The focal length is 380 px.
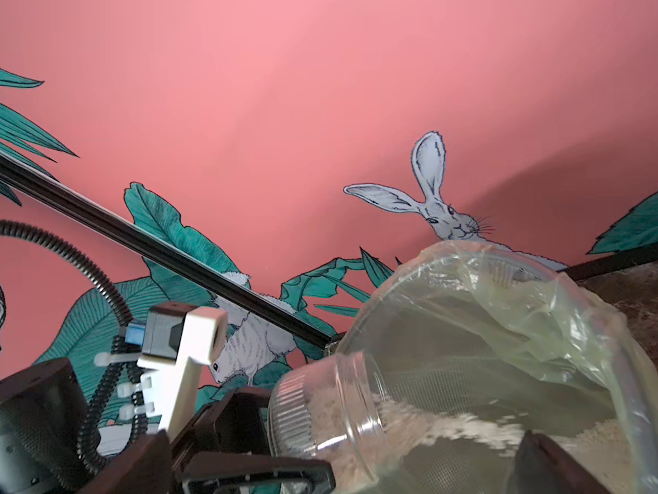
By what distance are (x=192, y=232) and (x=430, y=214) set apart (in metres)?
0.476

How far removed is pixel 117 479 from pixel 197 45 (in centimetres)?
46.2

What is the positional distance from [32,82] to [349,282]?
1.935ft

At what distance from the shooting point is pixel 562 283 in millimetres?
209

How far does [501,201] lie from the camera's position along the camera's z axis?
492mm

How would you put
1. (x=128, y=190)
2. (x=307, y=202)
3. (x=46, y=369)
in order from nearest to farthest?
(x=46, y=369), (x=307, y=202), (x=128, y=190)

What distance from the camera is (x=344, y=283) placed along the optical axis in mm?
763

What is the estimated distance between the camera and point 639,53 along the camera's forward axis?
31.9 centimetres

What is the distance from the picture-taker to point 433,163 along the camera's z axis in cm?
47.4

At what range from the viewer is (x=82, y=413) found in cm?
25.3

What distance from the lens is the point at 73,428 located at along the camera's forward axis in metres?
0.244

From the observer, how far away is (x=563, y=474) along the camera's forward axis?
77 mm

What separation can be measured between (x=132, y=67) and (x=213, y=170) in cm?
17.0

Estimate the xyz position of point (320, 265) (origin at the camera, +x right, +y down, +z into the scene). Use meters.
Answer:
(-0.016, 0.034, 0.733)

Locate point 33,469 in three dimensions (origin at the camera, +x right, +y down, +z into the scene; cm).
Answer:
(-17.1, 12.0, 22.7)

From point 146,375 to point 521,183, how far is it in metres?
0.442

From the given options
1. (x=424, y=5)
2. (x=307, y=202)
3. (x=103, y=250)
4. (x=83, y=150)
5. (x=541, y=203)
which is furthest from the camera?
(x=103, y=250)

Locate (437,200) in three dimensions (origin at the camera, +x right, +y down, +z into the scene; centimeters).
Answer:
(15.2, -6.1, 52.1)

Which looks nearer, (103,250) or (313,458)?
(313,458)

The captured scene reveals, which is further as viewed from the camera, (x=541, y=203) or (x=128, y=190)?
(x=128, y=190)

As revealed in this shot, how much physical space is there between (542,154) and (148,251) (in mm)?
746

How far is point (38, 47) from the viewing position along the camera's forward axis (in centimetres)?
50.3

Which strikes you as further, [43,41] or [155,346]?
[43,41]
